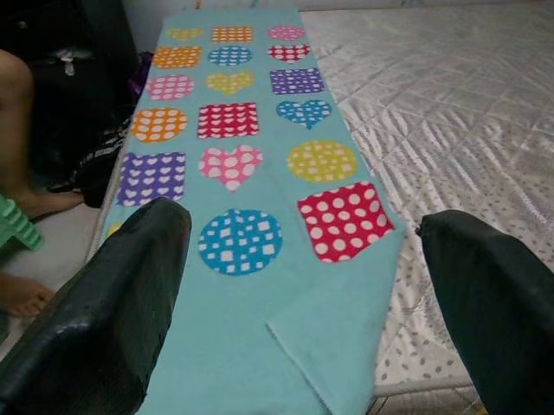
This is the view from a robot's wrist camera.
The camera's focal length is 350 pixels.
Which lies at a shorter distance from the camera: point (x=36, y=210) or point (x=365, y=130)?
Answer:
point (x=365, y=130)
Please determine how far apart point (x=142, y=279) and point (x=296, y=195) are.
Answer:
541 millimeters
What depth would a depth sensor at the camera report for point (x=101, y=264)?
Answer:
65 millimeters
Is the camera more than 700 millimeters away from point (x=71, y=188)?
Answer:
yes
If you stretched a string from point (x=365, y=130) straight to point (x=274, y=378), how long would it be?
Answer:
539 millimeters
